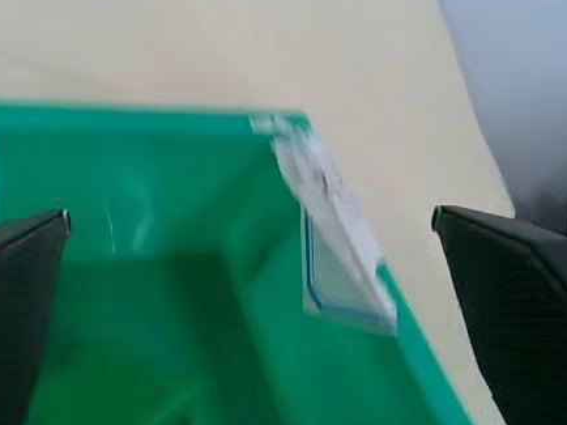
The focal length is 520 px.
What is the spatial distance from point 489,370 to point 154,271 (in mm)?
168

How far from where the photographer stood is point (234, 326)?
0.235 m

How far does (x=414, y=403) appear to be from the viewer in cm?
18.0

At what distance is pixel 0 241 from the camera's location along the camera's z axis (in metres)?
0.072

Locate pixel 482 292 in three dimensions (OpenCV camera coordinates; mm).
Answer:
(32, 13, 88)

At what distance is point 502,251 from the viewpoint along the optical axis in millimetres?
81

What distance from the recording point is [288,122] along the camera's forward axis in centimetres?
20.8

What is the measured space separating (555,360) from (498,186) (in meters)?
0.399

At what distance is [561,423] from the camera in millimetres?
72

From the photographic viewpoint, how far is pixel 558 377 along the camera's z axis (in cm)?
7.1

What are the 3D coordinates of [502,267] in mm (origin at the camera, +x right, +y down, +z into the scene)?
(33, 8, 81)

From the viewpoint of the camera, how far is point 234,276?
0.245 metres

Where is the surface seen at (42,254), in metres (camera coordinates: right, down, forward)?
(-0.041, 0.007, 0.084)

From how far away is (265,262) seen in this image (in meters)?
0.231
